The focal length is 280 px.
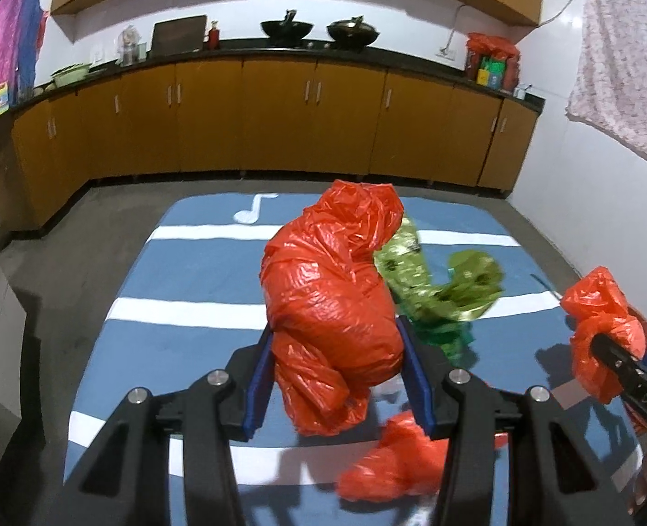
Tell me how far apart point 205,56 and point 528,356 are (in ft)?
5.483

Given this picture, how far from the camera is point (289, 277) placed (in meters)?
0.098

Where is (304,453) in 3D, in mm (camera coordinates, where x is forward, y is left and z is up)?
(160, 15, -130)

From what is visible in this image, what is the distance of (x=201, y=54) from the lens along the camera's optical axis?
1069 mm

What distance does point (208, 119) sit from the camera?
1.320 m

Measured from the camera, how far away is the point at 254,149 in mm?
1479

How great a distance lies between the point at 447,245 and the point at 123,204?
168.0 cm

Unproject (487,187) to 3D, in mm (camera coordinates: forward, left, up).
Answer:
(1850, -1247, 574)

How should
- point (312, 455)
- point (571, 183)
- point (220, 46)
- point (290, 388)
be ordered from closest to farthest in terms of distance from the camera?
1. point (290, 388)
2. point (312, 455)
3. point (571, 183)
4. point (220, 46)

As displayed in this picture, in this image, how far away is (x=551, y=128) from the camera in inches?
49.76

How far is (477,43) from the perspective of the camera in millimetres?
1375

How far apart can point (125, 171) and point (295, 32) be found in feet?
4.379

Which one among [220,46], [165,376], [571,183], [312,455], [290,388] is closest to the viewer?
[290,388]

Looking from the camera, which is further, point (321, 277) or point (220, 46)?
point (220, 46)

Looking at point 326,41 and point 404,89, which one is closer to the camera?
point 404,89

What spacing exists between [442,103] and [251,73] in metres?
1.085

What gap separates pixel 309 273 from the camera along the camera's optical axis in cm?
9.8

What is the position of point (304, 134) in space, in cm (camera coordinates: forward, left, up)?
(145.4, 11.3, 70.8)

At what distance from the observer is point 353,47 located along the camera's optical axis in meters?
1.338

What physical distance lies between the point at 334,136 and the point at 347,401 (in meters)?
1.574

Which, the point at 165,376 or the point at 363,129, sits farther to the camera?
the point at 363,129

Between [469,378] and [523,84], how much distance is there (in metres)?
2.413

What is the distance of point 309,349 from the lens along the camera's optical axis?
0.094 meters
